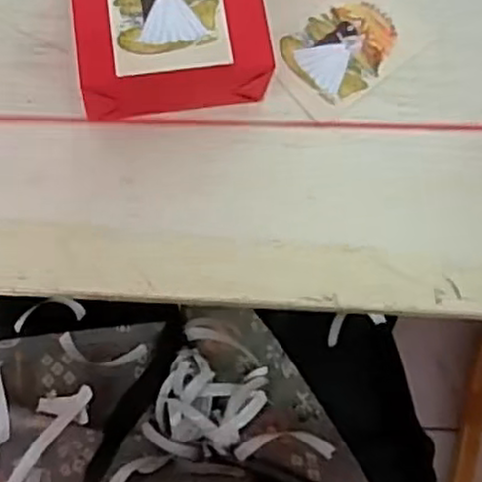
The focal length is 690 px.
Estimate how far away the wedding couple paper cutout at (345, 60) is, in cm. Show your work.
Edges: (300, 81), (389, 16)
Real size ≈ 6.5 cm
Apparent size = √((389 - 300)² + (81 - 16)²) = 110 px
Depth = focal length × real size / apparent size = 690 × 6.5 / 110 = 40.8 cm
